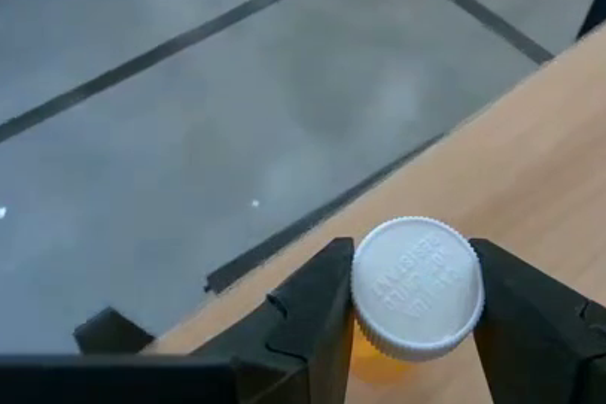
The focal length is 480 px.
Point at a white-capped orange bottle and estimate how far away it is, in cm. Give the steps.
Pixel: (416, 289)
Opposite edges: (416, 360), (418, 217)
Apparent size = √((418 - 416)² + (360 - 217)²) = 143 px
True size ≈ 2.7 cm
Distance = focal length · true size / apparent size = 480 · 2.7 / 143 = 9.1 cm
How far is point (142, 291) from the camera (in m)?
1.178
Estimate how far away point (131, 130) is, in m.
1.441
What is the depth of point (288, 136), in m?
1.409
